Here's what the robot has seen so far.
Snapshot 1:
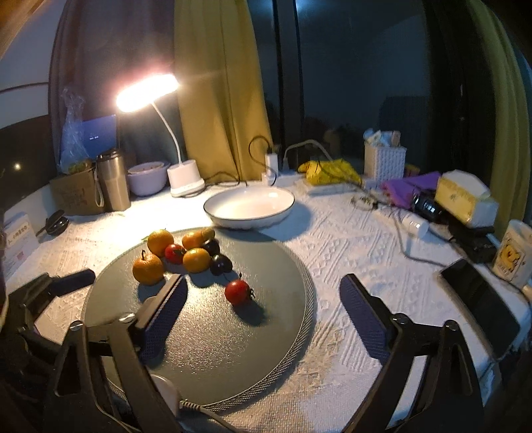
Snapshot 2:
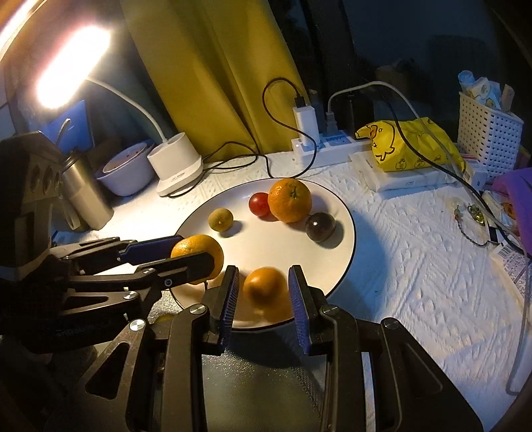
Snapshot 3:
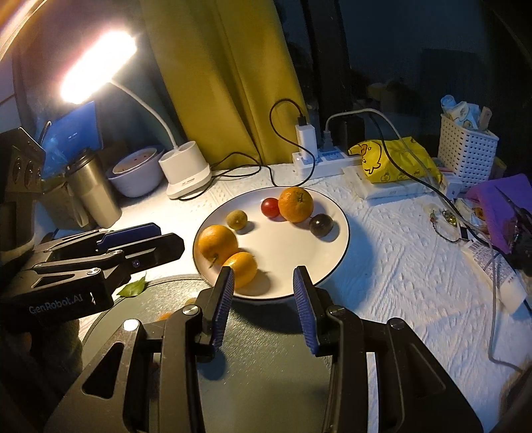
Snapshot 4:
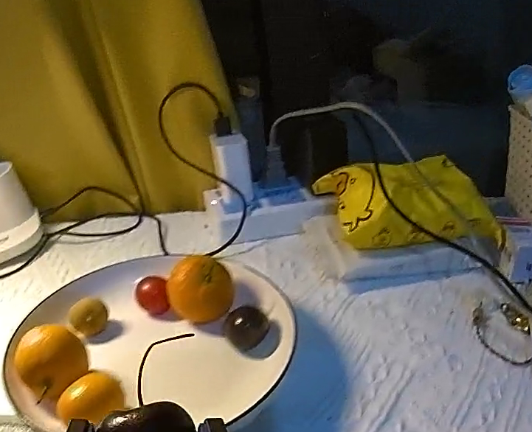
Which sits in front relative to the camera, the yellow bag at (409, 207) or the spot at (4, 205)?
the yellow bag at (409, 207)
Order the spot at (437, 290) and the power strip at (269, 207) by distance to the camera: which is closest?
the spot at (437, 290)
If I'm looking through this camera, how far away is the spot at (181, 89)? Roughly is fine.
0.40 m
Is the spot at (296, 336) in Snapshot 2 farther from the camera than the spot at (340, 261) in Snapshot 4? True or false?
false
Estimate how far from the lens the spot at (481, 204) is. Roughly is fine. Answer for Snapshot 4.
0.34 m
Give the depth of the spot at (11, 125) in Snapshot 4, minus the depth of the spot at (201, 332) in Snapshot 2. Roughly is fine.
0.34 m
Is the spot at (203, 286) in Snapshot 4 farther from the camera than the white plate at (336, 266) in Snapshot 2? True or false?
true
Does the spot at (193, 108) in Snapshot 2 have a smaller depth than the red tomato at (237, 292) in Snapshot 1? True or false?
false
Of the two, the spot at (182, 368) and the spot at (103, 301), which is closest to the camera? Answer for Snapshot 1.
the spot at (182, 368)
